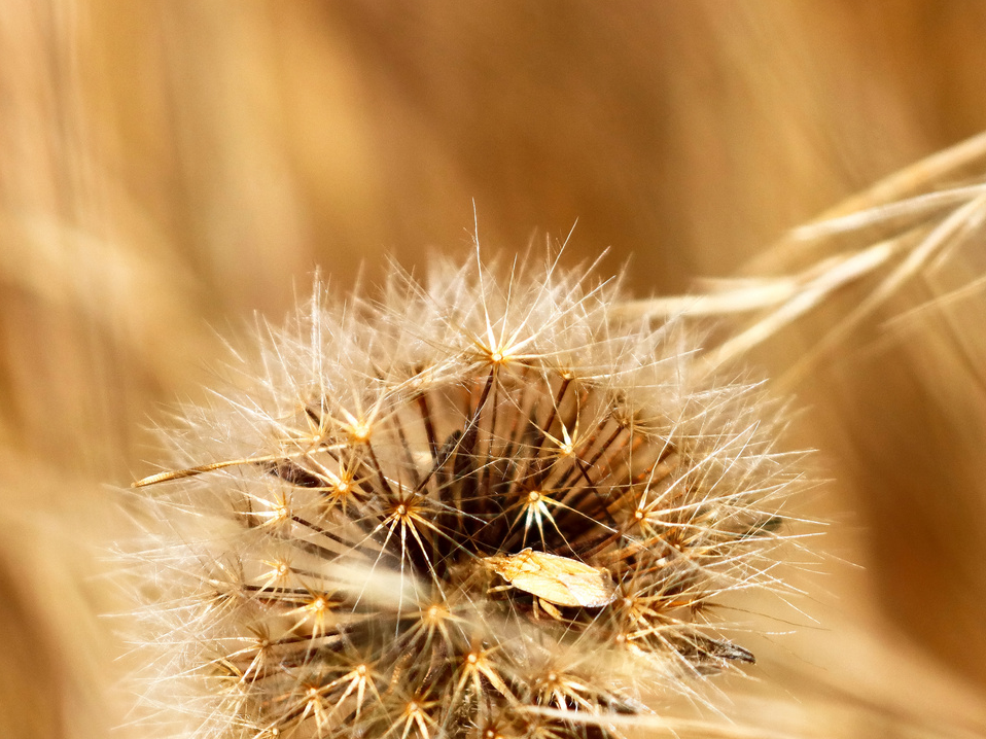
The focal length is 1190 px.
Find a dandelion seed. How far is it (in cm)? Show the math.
Position in the image: (443, 546)
Edges: (163, 705), (743, 385)
Span in pixels = √((743 − 163)² + (705 − 385)²) = 662 px
Physical span ≈ 3.3 cm
Depth = focal length × physical span / span in pixels = 1190 × 3.3 / 662 = 5.9 cm
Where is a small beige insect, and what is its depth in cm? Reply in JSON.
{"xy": [555, 581], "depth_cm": 5.3}
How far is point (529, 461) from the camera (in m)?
0.057
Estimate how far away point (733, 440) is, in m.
0.061
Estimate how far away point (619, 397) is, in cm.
6.0
